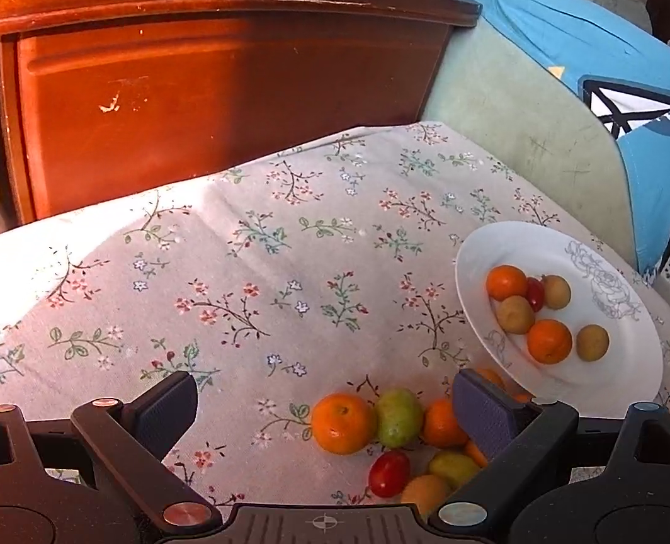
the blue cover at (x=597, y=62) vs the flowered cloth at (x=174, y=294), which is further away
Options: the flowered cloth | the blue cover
the blue cover
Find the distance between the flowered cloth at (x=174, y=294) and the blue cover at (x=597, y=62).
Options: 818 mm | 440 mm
440 mm
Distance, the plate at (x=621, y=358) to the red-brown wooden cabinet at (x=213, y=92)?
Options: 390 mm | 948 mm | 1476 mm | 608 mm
390 mm
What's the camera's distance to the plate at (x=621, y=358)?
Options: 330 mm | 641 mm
330 mm
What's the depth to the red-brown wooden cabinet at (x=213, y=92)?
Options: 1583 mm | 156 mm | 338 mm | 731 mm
338 mm
